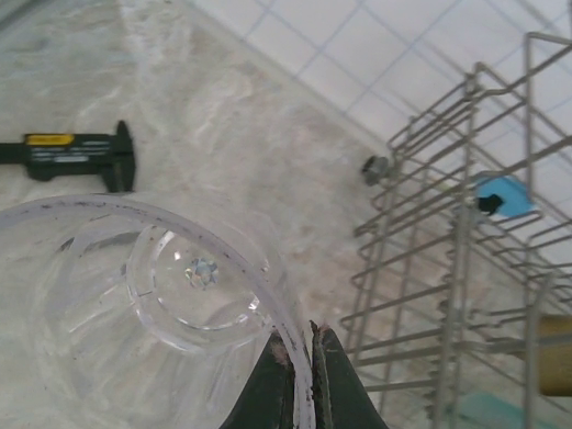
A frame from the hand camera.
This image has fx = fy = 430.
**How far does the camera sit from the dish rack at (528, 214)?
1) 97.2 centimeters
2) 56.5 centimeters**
2)

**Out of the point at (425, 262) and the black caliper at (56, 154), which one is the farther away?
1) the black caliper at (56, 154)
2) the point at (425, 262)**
2)

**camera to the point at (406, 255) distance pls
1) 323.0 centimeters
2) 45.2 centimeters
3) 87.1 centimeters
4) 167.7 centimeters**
2)

